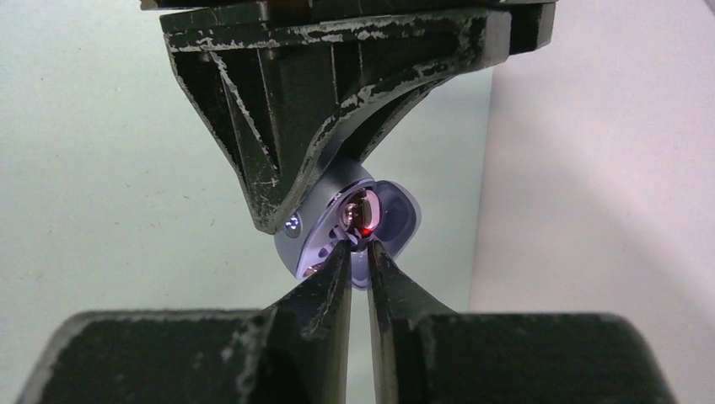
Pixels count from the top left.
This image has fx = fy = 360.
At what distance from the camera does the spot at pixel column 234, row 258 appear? About 15.7 inches.
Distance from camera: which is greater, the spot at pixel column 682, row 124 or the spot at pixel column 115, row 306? The spot at pixel column 682, row 124.
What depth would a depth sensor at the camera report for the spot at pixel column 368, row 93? About 3.7 inches.
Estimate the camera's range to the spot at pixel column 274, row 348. About 1.5 inches.
